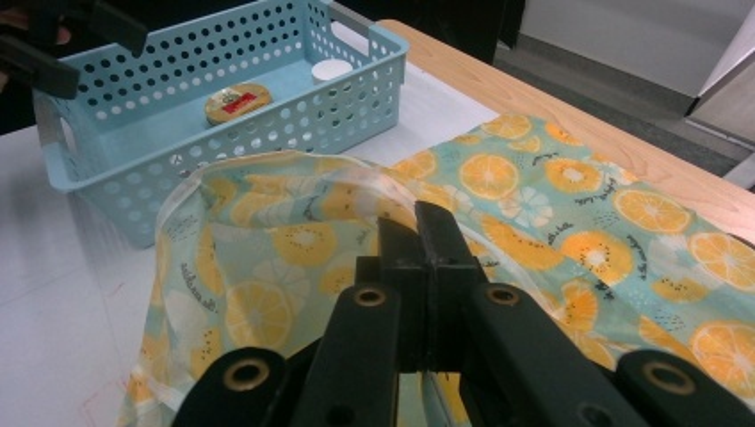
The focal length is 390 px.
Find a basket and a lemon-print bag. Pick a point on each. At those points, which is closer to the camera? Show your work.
Basket: at (129, 137), depth ≈ 40.9 cm
Lemon-print bag: at (636, 274), depth ≈ 26.6 cm
Compare the depths: 26.6 < 40.9
Closer to the camera: lemon-print bag
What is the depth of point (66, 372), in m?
0.250
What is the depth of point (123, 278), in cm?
29.7
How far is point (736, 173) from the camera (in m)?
1.132
